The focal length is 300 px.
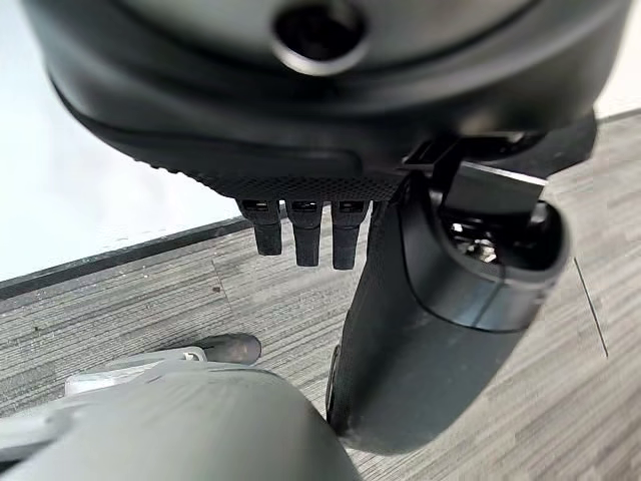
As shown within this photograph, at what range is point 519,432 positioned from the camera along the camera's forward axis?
0.744 meters

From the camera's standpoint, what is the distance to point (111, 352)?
50.1cm

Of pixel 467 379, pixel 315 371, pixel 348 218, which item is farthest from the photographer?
pixel 315 371

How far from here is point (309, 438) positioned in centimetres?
9.6

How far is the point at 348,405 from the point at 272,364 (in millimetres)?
531

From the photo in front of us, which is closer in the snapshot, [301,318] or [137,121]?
[137,121]

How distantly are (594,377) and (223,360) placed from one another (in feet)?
3.343

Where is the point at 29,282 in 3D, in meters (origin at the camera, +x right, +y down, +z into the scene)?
(-0.481, 0.045, 0.477)

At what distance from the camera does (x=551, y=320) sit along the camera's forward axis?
2.707 ft

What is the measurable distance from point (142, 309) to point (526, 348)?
872 mm

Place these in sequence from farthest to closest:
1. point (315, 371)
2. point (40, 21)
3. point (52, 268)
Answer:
point (315, 371), point (52, 268), point (40, 21)

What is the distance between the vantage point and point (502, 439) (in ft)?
2.371

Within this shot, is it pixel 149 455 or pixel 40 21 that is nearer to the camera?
pixel 40 21

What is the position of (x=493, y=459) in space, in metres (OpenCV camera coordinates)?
(0.372, 0.481, 0.709)

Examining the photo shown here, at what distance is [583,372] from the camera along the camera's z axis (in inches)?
33.63

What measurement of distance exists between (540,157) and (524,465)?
970 mm

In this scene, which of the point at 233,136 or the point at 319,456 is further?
the point at 319,456

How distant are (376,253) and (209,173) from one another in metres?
0.040

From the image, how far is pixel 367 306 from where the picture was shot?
7.0cm

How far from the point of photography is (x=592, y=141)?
0.178 ft

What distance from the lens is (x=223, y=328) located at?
553mm

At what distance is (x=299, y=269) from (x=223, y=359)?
21.3 cm

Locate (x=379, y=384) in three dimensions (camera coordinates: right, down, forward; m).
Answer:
(0.011, 0.032, 0.073)
